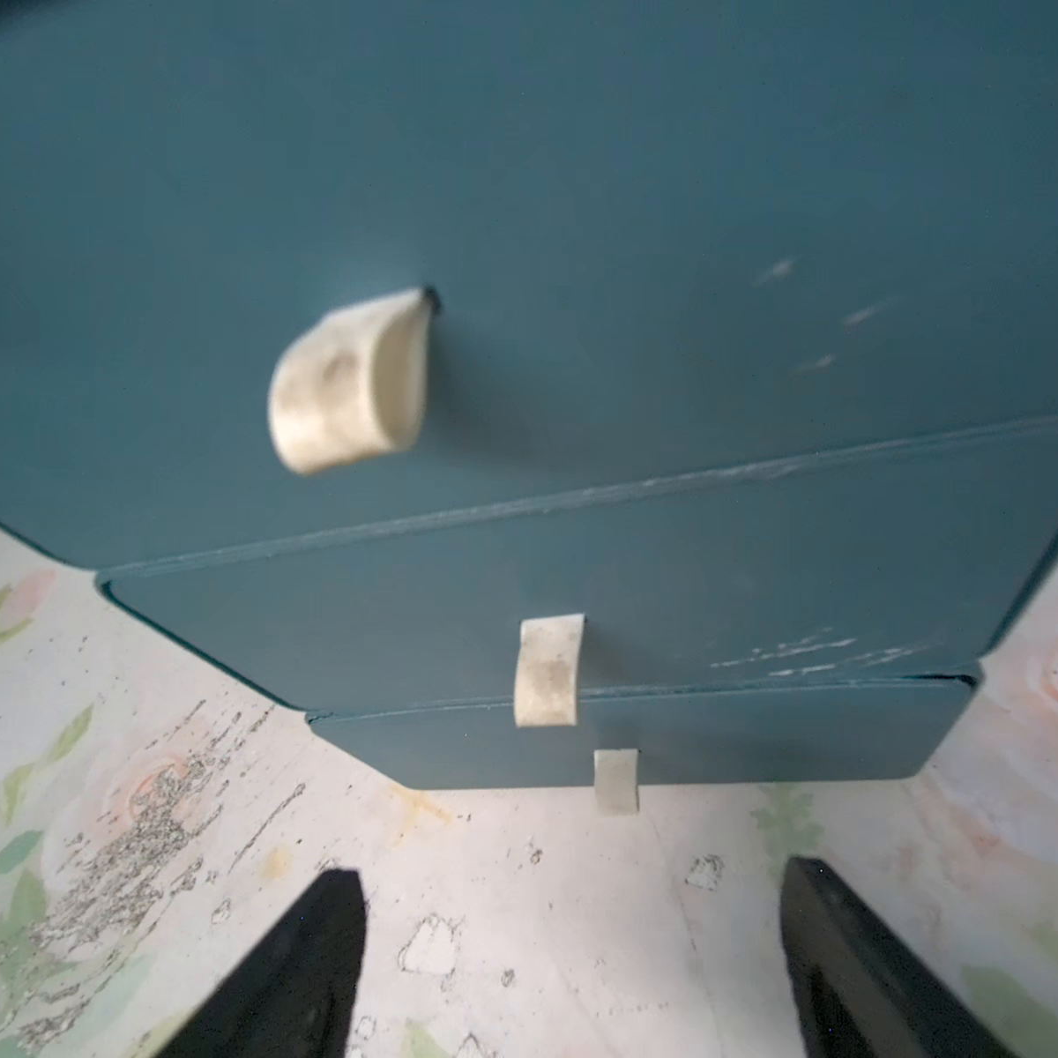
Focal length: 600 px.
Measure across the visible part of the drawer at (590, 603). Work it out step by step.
Physical size ≈ 18.2 cm
Edges: (206, 654), (1057, 542)
Size in the image = √((1057 - 206)² + (654 - 542)²) = 858 px
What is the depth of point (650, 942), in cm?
19.2
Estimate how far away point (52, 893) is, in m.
0.264
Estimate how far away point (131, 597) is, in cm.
13.0
